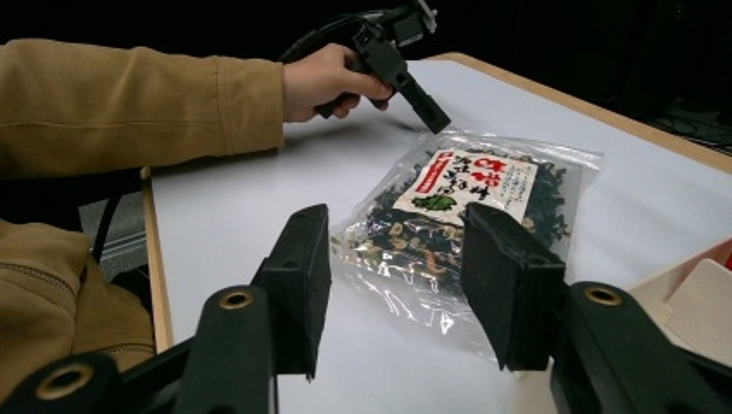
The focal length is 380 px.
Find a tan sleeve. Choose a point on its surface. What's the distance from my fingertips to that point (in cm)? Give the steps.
Where the fingertips would meet: at (395, 229), depth: about 11.2 cm
Tan sleeve: at (107, 107), depth: about 34.9 cm
Forward = object depth - fingertip depth = 34.9 - 11.2 = 23.7 cm
Right of the fingertips: about -25.0 cm
Down from the fingertips: about -10.0 cm
Straight-line distance = sqrt(forward^2 + right^2 + down^2) = sqrt(23.7^2 + (-25.0)^2 + (-10.0)^2) = 35.9 cm
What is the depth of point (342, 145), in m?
0.452
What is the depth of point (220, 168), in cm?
43.2
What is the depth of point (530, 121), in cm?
46.9
